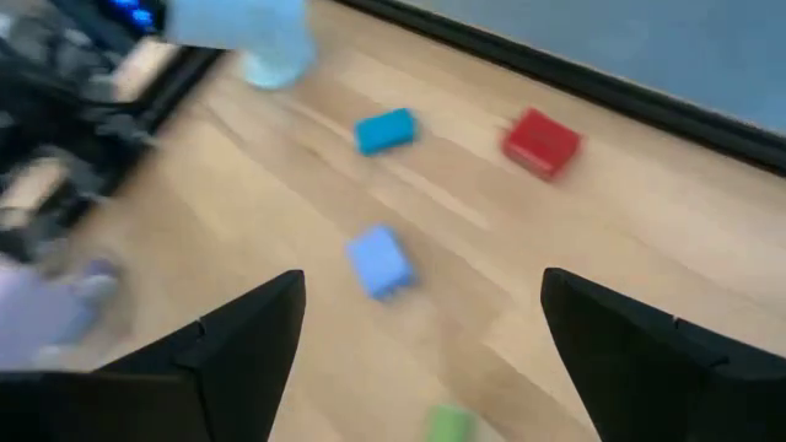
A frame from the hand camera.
Check the distance from my fingertips to the red block. 28.5 centimetres
